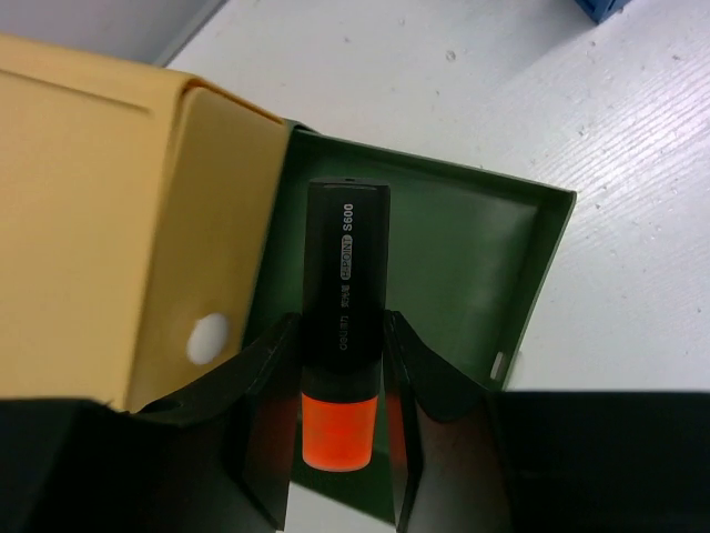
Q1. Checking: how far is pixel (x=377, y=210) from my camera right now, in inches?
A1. 5.0

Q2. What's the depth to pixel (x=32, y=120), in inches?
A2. 5.8

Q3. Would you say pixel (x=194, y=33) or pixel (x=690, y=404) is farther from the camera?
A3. pixel (x=194, y=33)

